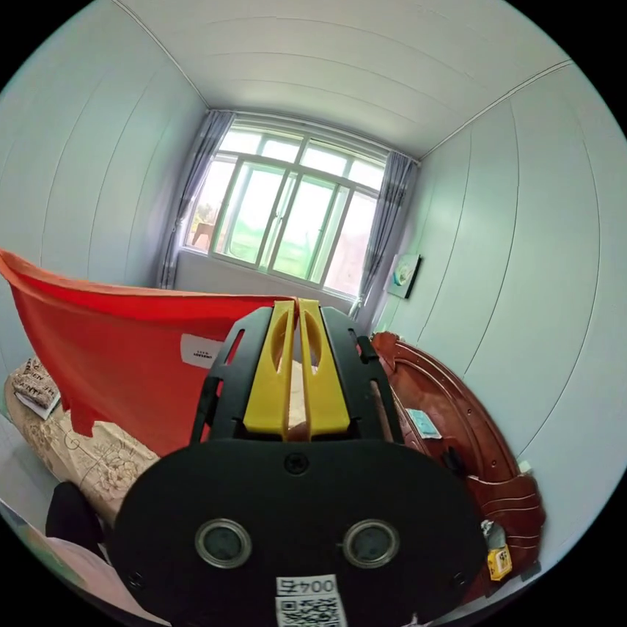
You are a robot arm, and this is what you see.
How far is the spot at (397, 152) from me, looking through this camera? No need to be exact. ~7 ft
How far is the spot at (166, 233) from me, looking through this camera? No need to be exact. ~8 ft
How far is the spot at (298, 138) from me, looking through this camera? No need to be exact. ~8 ft
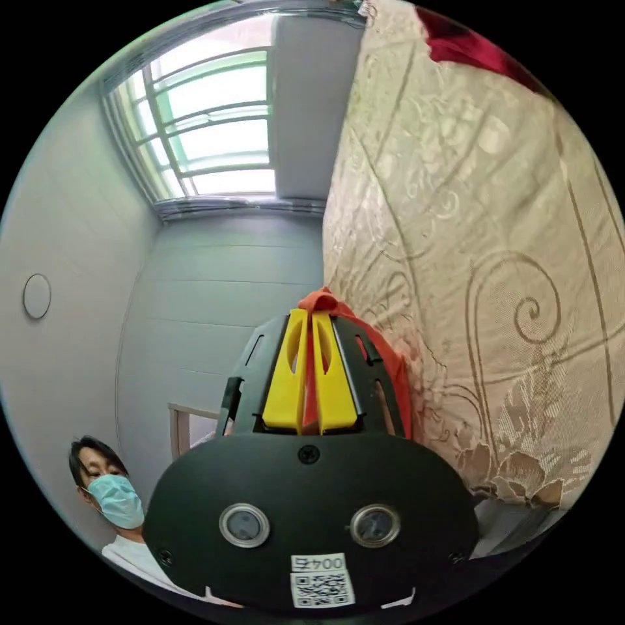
How far is the spot at (356, 297) from me, looking through this camera? No need to be exact. ~3 ft
How far is the spot at (215, 302) from me, looking through this camera? No need to be exact. ~7 ft
How far is the spot at (422, 379) from me, looking through this camera? No need to be exact. ~1 ft
